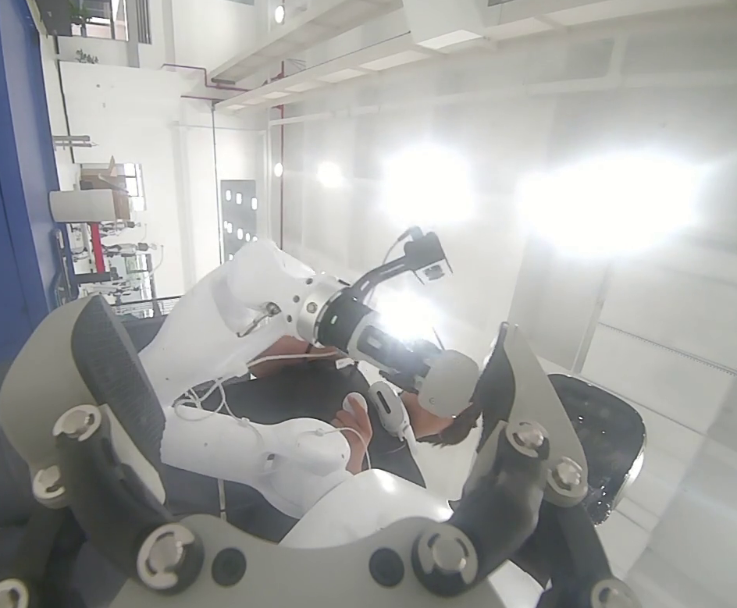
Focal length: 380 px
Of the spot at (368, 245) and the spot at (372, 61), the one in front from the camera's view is the spot at (372, 61).
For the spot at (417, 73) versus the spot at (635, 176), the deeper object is the spot at (417, 73).
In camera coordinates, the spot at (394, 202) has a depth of 6.8m.
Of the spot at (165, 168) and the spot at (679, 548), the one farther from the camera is the spot at (165, 168).
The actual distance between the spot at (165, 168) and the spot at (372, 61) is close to 4.5m.
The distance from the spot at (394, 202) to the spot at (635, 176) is 3.5m.
